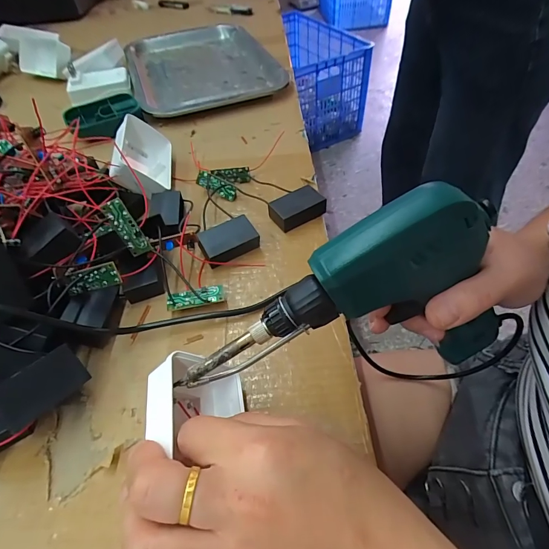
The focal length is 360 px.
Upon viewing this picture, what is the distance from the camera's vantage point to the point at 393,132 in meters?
1.025

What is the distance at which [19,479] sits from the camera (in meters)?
0.216

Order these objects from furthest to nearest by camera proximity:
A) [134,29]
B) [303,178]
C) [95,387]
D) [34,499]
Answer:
[134,29]
[303,178]
[95,387]
[34,499]

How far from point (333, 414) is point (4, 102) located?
0.685m

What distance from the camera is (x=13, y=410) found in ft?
0.667

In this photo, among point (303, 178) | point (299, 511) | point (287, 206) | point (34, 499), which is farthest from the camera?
point (303, 178)

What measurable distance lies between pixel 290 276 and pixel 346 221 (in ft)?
4.089

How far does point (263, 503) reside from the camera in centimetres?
13.6

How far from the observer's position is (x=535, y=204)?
1.557 m

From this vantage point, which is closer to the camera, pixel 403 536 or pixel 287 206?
pixel 403 536

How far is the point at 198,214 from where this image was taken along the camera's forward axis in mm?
366

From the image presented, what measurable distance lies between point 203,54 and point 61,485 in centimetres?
66.5

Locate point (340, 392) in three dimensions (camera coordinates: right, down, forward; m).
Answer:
(0.043, 0.077, 0.237)

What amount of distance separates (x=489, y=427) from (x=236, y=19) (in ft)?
2.934

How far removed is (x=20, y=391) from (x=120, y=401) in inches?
2.29

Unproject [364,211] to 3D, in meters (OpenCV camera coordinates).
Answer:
(0.393, -0.272, 1.573)

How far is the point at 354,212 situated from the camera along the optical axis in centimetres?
152.0

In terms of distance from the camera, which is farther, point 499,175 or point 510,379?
point 499,175

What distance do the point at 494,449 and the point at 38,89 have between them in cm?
76.5

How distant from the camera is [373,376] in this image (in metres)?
0.378

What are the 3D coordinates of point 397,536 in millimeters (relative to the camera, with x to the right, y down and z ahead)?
(50, 107, 148)

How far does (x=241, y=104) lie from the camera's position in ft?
1.607

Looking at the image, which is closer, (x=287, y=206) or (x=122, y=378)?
(x=122, y=378)
